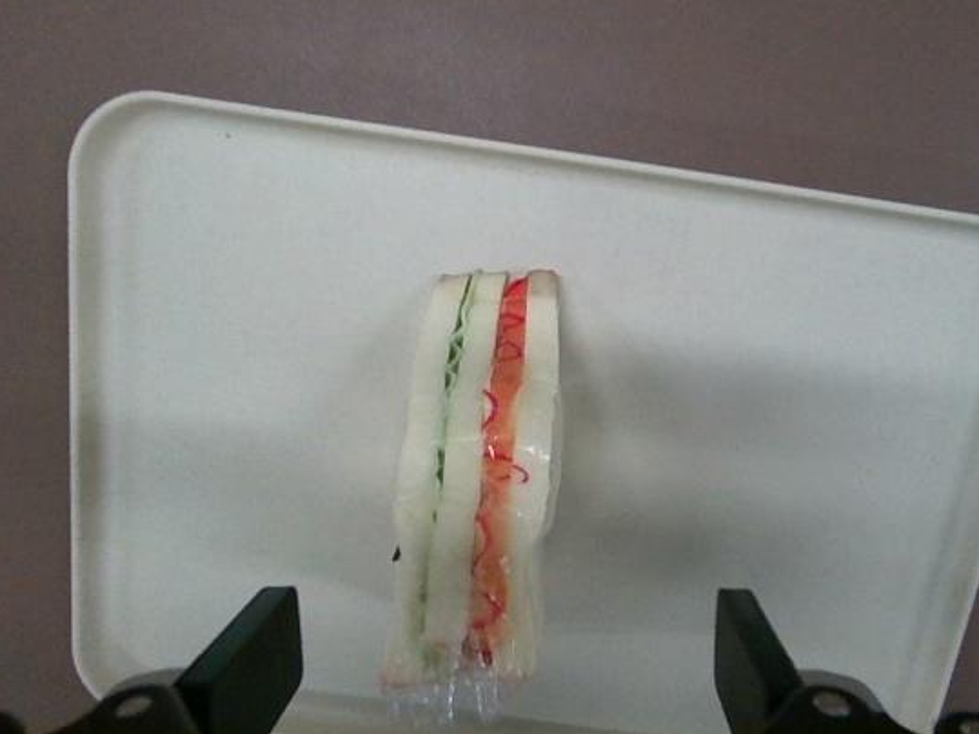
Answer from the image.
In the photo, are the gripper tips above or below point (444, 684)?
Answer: The gripper tips appear above point (444, 684) in the photo.
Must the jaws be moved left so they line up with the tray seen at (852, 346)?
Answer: No.
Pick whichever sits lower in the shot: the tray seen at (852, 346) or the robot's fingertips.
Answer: In the shot, the robot's fingertips appear lower than the tray seen at (852, 346).
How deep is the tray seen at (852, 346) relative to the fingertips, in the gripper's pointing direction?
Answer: I'd say 13 cm.
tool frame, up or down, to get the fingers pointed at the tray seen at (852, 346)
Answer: You'd move up.
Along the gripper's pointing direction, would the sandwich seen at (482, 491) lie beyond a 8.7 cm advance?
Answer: No.
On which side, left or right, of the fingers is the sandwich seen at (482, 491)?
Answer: Easy: left.
